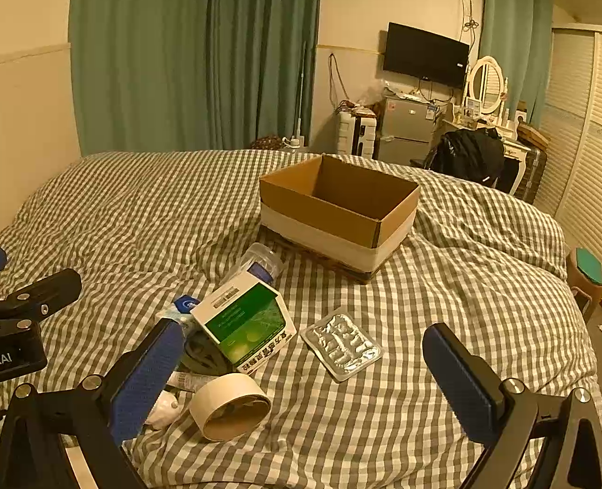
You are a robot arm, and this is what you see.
A string stretched from the spot at pixel x=445, y=131 to the spot at pixel x=269, y=89 would measure 155 cm.
Between the spot at pixel x=250, y=155 and the spot at pixel x=445, y=131, the object deeper in the scene is the spot at pixel x=445, y=131.
The range offset of the spot at pixel x=269, y=89 beyond the spot at pixel x=347, y=41 is 36 cm.
Between the spot at pixel x=414, y=91 and the spot at pixel x=145, y=403, the one closer to the camera is the spot at pixel x=145, y=403.
The 3D distance between the spot at pixel x=335, y=245 and the spot at pixel x=414, y=91 comes to 228 cm.
